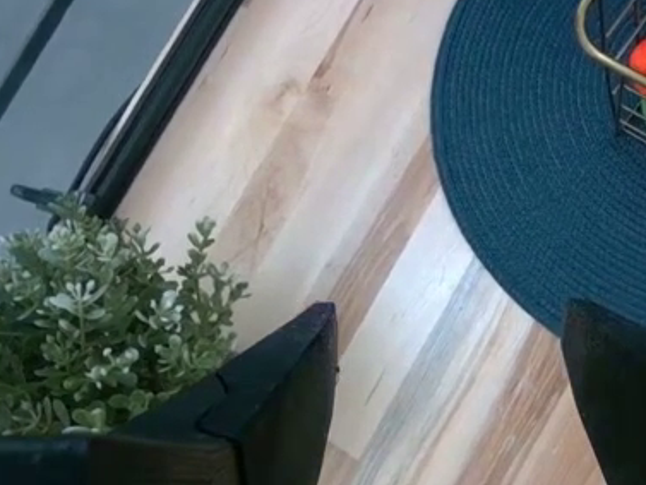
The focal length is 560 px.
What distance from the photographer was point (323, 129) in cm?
41.5

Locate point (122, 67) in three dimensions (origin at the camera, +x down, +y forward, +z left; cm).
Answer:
(-50.5, 167.2, 57.0)

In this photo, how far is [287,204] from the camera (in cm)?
41.4

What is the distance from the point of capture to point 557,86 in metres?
0.352

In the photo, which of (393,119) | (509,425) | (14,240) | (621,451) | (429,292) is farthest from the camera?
(393,119)

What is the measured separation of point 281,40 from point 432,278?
22.7cm

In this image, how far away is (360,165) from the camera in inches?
15.66

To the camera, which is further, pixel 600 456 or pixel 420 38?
pixel 420 38

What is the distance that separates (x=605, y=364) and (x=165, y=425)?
0.065 metres

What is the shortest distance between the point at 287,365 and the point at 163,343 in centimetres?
18.8

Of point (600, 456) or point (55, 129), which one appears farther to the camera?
point (55, 129)

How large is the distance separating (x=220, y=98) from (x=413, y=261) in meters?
0.209

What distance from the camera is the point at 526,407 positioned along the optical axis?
32.5 cm

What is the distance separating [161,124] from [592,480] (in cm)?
40.2

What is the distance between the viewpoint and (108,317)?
9.45 inches

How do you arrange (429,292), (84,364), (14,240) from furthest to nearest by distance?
(429,292), (14,240), (84,364)

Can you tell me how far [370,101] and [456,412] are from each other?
22.4 cm

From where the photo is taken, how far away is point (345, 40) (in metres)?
0.422

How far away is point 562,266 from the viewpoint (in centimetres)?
32.9

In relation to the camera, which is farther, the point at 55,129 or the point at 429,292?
the point at 55,129

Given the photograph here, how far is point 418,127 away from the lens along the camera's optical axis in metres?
0.386

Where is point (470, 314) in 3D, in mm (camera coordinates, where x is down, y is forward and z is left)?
(46, 348, -95)

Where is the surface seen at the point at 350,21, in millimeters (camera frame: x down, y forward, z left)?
(-170, 423, -22)
